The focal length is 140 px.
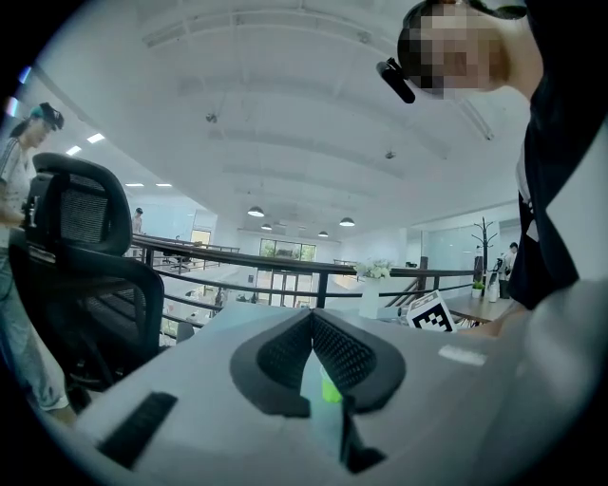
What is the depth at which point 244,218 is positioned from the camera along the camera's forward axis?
6.384 metres

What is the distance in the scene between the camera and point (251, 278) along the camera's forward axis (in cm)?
747.3

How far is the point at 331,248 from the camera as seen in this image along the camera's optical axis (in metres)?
7.135

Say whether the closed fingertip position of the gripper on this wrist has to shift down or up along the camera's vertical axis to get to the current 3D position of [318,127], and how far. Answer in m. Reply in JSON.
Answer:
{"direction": "up", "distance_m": 2.400}

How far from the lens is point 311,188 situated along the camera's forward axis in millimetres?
5017

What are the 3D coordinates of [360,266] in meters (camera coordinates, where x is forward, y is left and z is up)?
(0.672, -0.249, -0.128)

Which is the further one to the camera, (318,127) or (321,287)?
(318,127)

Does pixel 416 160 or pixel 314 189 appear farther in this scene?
pixel 314 189

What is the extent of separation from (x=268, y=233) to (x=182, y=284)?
420.0 cm

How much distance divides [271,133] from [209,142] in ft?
5.739

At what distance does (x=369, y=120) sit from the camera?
212.2cm

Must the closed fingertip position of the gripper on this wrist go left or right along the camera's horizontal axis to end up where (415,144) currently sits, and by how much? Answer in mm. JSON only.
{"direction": "right", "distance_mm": 2323}

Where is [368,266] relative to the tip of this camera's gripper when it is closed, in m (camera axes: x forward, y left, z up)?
(0.524, -0.264, -0.069)

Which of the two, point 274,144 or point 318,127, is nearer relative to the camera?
point 318,127

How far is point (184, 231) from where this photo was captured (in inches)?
177.68

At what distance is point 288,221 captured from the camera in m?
6.440

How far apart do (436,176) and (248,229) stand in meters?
7.268

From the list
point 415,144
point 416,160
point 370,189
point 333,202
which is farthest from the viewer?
point 333,202

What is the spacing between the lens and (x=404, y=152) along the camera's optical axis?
2.710 m

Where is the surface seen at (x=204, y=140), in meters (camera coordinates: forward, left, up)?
(2.690, 2.631, 2.522)

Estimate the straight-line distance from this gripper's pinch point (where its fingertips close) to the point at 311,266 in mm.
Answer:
902

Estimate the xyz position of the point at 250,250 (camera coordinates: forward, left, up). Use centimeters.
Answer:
(648.0, 279.3, -47.7)

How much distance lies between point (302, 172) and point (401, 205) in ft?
10.596

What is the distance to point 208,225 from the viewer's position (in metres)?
5.057

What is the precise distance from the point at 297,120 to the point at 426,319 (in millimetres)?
3384

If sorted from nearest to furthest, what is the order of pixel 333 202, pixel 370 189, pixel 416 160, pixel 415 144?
pixel 415 144 → pixel 416 160 → pixel 370 189 → pixel 333 202

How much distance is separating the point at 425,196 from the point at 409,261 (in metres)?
2.748
